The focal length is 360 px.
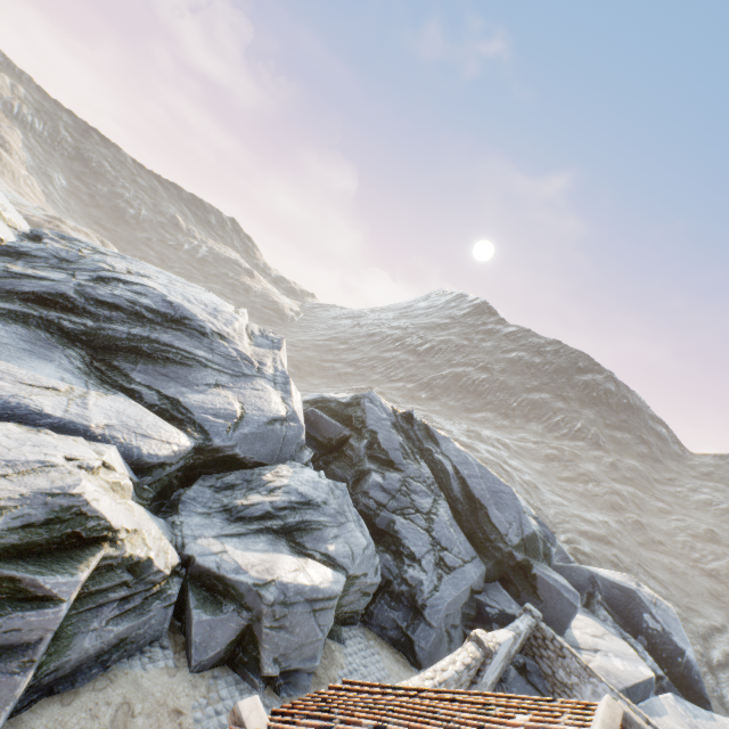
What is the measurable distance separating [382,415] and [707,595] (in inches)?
1922

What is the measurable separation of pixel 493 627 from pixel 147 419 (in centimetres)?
1625

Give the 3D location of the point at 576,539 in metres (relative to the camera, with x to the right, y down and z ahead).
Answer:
(22.69, 18.68, 38.94)

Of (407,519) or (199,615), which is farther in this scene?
(407,519)

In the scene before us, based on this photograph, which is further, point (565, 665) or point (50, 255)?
point (50, 255)

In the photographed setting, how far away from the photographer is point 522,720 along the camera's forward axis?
4.44 meters

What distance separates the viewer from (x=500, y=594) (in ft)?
54.4

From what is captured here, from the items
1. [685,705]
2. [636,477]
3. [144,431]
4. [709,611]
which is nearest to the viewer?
[144,431]

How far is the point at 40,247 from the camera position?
15820 mm

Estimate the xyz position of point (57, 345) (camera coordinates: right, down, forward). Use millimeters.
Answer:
(-10238, -627, 12156)

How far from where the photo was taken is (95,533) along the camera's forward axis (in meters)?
6.94

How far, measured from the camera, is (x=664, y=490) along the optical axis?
67.4 metres

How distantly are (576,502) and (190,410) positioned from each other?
55412mm

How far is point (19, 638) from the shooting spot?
5.56 m

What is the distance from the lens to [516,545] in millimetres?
17797

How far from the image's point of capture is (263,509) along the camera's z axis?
1187cm

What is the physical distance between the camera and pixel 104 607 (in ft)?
24.1

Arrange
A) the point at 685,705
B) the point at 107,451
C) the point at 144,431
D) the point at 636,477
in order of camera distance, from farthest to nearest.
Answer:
the point at 636,477, the point at 685,705, the point at 144,431, the point at 107,451

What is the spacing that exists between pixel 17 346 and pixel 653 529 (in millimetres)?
69900

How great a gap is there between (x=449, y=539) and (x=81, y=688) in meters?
13.0

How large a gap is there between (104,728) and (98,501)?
4.02 m

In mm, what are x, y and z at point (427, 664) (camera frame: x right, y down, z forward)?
(2290, 10872, 13203)

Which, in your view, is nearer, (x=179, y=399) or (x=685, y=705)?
(x=179, y=399)
